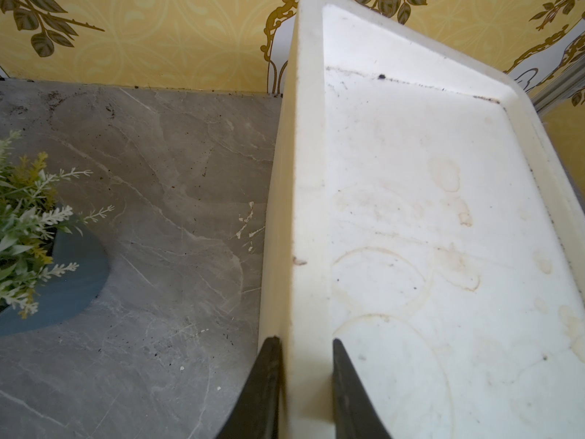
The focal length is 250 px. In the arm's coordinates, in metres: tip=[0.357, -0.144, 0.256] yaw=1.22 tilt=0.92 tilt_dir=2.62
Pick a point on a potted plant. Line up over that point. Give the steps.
Potted plant: pixel (10, 253)
Where the gripper would land: (297, 352)
Error right in the picture ≈ -0.181 m
Error up in the picture ≈ 0.055 m
Picture right, in the arm's axes = (cos(yaw), sin(yaw)) = (cos(1.22), sin(1.22)) = (0.344, 0.939)
Picture up, in the arm's axes = (-sin(yaw), cos(yaw)) = (-0.939, 0.344)
Move = error right × picture right + error up × picture up = -0.181 × (0.344, 0.939) + 0.055 × (-0.939, 0.344) = (-0.114, -0.151) m
New position = tip + move = (0.357, -0.144) + (-0.114, -0.151) = (0.243, -0.295) m
Distance to move = √((-0.114)² + (-0.151)²) = 0.189 m
Lined up to begin with (within 0.02 m)? 0.189 ≥ 0.02, so no
